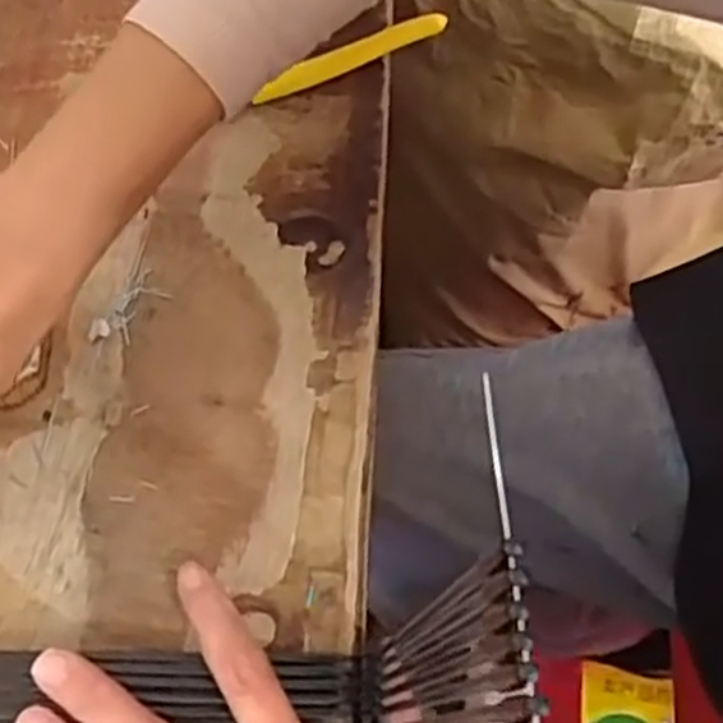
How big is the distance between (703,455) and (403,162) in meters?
0.332

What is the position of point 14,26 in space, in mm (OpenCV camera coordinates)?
(-189, -183, 469)

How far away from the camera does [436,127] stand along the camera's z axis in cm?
71.0

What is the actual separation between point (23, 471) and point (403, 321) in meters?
0.565

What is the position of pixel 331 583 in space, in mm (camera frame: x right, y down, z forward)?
(-13, 84, 370)

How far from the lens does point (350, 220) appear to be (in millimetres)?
431

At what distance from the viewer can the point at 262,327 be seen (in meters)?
0.413

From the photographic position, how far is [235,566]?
1.225 ft

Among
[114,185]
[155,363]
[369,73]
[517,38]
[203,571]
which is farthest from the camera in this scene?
[517,38]

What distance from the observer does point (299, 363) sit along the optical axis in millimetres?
406

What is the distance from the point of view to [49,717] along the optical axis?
0.325 m

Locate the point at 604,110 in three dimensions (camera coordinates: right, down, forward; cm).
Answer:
(16.3, -17.2, 63.4)

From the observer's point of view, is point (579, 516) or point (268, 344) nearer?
point (268, 344)

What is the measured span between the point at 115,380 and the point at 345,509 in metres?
0.114

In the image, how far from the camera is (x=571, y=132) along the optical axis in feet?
2.146

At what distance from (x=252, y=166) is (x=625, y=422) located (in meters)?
0.244

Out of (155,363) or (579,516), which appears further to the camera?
(579,516)

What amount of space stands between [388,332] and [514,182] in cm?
25.4

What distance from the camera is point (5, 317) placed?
1.041 feet

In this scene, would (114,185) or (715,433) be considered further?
(715,433)

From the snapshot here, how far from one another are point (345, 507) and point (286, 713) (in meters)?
0.081

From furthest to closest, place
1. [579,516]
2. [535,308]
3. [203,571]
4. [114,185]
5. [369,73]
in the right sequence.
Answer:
[535,308] → [579,516] → [369,73] → [203,571] → [114,185]

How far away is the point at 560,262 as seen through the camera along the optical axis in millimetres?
797
